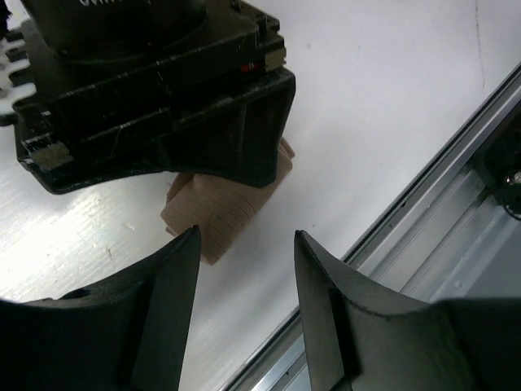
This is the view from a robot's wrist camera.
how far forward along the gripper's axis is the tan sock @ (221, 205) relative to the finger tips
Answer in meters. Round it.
0.03 m.
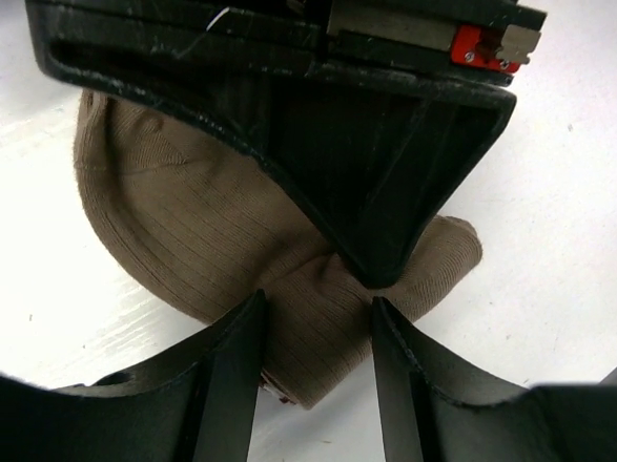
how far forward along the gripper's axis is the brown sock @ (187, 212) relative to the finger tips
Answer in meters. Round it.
0.03 m.
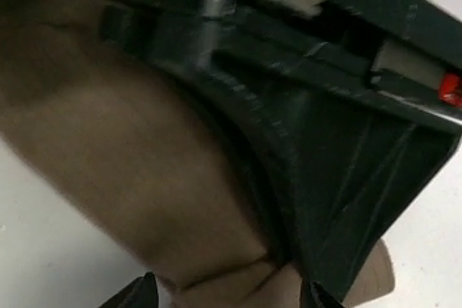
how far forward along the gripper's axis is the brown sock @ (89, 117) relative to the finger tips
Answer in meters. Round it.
0.06 m.
